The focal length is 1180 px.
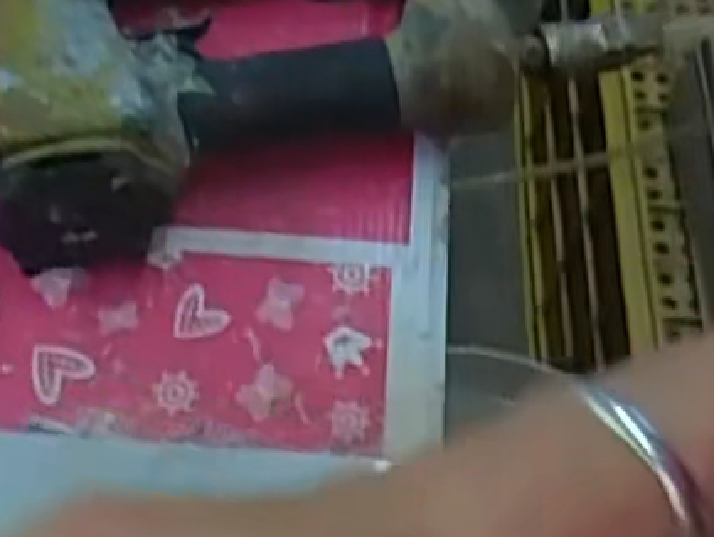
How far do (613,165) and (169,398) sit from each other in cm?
50.7

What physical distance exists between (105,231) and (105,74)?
52mm

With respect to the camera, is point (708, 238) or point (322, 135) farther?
point (708, 238)

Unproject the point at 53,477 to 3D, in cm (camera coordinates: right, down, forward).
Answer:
(-9.7, 6.7, 37.5)

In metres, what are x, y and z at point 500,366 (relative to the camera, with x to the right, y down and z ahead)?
(0.090, 0.061, 0.748)

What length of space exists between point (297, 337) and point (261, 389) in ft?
0.078

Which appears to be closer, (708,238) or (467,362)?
(467,362)

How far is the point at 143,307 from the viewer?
16.33 inches

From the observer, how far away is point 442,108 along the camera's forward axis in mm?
422

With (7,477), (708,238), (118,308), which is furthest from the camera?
(708,238)

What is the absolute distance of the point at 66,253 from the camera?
1.300 feet

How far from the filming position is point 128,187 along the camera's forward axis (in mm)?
378

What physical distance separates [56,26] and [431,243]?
0.154 meters

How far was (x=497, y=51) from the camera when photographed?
1.373ft

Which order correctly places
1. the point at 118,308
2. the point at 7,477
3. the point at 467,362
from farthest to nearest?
the point at 467,362
the point at 118,308
the point at 7,477

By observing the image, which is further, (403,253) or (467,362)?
(467,362)

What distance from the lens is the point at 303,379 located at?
40.7 centimetres

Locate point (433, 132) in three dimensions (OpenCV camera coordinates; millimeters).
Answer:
(28, -50, 434)

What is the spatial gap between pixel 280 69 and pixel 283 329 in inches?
3.60

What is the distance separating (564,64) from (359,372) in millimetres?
135

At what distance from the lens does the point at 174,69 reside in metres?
0.416

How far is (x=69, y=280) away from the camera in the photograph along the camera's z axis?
0.418 meters

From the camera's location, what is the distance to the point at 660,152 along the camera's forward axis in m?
0.815
